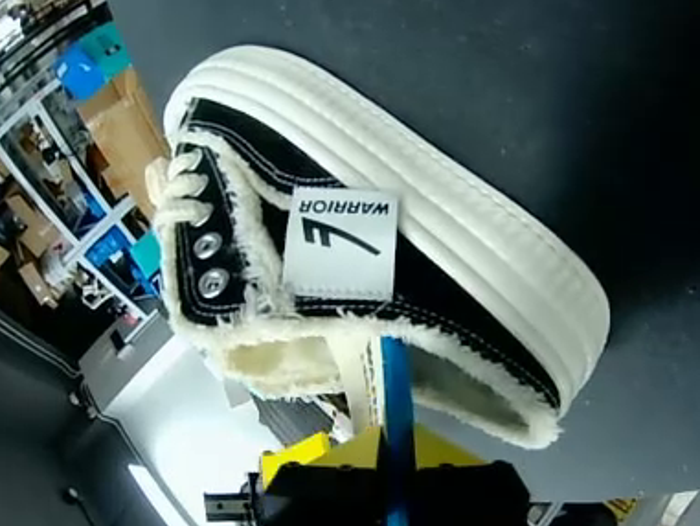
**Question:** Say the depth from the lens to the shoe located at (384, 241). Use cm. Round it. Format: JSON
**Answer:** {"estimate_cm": 11}

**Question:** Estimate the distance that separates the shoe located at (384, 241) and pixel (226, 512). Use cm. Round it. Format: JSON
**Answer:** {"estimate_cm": 18}

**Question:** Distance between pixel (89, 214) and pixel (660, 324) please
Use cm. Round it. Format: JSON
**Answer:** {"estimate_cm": 289}

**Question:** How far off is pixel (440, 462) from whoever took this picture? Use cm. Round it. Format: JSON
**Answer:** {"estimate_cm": 8}

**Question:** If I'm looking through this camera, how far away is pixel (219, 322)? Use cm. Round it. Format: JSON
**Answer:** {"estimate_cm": 11}

